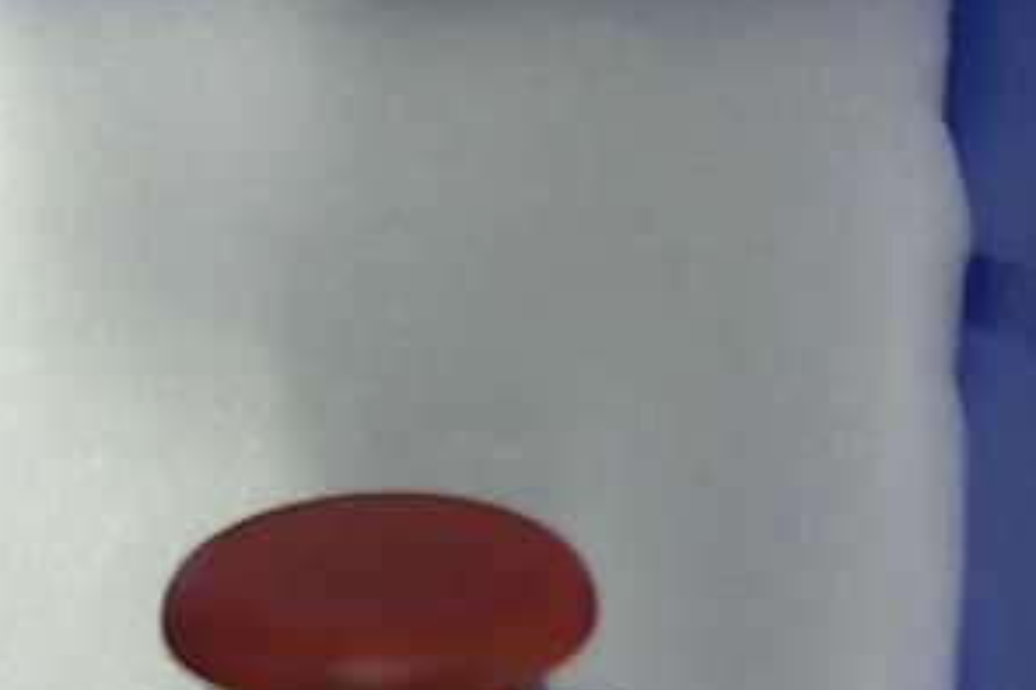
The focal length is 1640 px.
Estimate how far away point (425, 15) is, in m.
0.24
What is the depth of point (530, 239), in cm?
23.8
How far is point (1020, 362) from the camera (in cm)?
22.6
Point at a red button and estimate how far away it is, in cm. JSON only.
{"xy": [376, 625], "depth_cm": 14.2}
